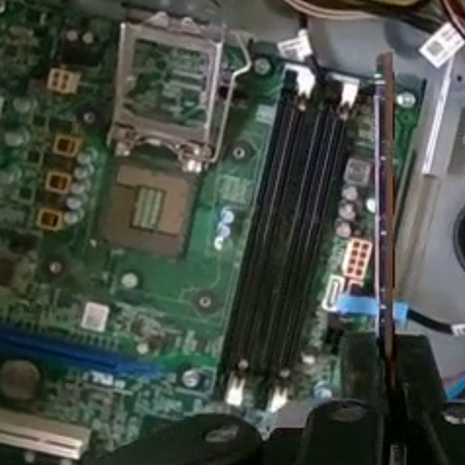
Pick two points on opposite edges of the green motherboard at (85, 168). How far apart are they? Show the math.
True span ≈ 19.8 cm
Edges: (32, 415), (117, 22)
Span in the image = √((117 − 32)² + (415 − 22)²) = 402 px
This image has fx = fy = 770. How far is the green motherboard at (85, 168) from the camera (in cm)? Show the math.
Depth = focal length × true span ÷ span in the image = 770 × 19.8 ÷ 402 = 37.9 cm
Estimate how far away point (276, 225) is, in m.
0.372
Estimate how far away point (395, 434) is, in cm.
13.1
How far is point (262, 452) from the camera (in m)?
0.107
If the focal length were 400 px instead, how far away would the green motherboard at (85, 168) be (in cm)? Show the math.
Depth = focal length × true span ÷ span in the image = 400 × 19.8 ÷ 402 = 19.7 cm
